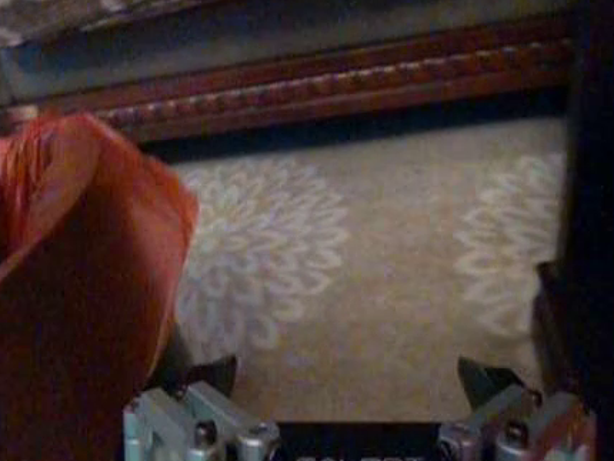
Operator: Checking: how far is point (587,76) from my camera right now?
A. 93.7 inches
B. 14.6 inches
C. 27.2 inches
D. 50.5 inches
Robot: B.
Operator: Checking: how far is point (306,139) from my camera right now?
A. 36.8 inches
B. 62.6 inches
Robot: A.
Operator: How far does point (587,76) sit from point (183,109)?
A. 12.2 inches
B. 17.7 inches
C. 25.5 inches
D. 36.8 inches
Robot: C.
Operator: I'd like the distance from the camera to point (536,133).
A. 61.3 inches
B. 30.9 inches
Robot: B.
Operator: Is it the case that point (92,221) is closer to the camera than point (183,109)?
A. Yes
B. No
Robot: A.
